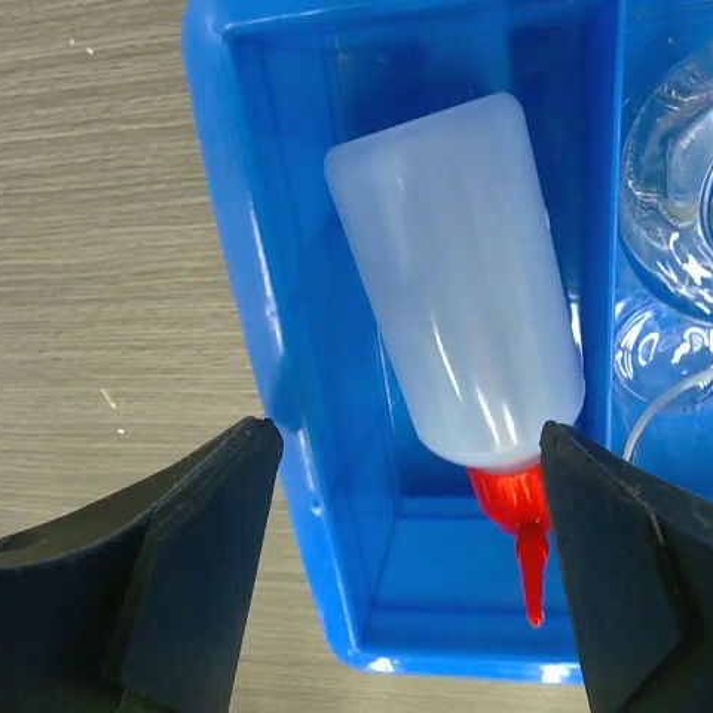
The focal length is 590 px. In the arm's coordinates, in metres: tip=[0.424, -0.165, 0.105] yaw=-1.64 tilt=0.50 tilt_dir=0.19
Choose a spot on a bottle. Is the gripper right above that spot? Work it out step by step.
Bottle: pixel (437, 193)
Going straight down, the gripper lands at: (422, 377)
Gap right in the image ~ 0.004 m
Gap up in the image ~ 0.056 m
Image right, in the arm's axes = (cos(yaw), sin(yaw)) = (cos(-1.64), sin(-1.64)) = (-0.069, -0.998)
Image up, in the arm's axes = (-sin(yaw), cos(yaw)) = (0.998, -0.069)
Move = gap right * image right + gap up * image up = 0.004 * (-0.069, -0.998) + 0.056 * (0.998, -0.069) = (0.056, -0.008) m
Target = tip + move = (0.424, -0.165) + (0.056, -0.008) = (0.480, -0.173) m
Distance to move = sqrt(0.056**2 + (-0.008)**2) = 0.057 m
Lined up (within 0.02 m)? 0.057 >= 0.02, so no
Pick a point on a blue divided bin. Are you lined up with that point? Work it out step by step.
Blue divided bin: pixel (294, 77)
Going straight down, the gripper lands at: (422, 377)
Gap right in the image ~ -0.035 m
Gap up in the image ~ 0.084 m
Image right, in the arm's axes = (cos(yaw), sin(yaw)) = (cos(-1.64), sin(-1.64)) = (-0.069, -0.998)
Image up, in the arm's axes = (-sin(yaw), cos(yaw)) = (0.998, -0.069)
Move = gap right * image right + gap up * image up = -0.035 * (-0.069, -0.998) + 0.084 * (0.998, -0.069) = (0.086, 0.029) m
Target = tip + move = (0.424, -0.165) + (0.086, 0.029) = (0.510, -0.136) m
Distance to move = sqrt(0.086**2 + 0.029**2) = 0.091 m
Lined up (within 0.02 m)? 0.091 >= 0.02, so no
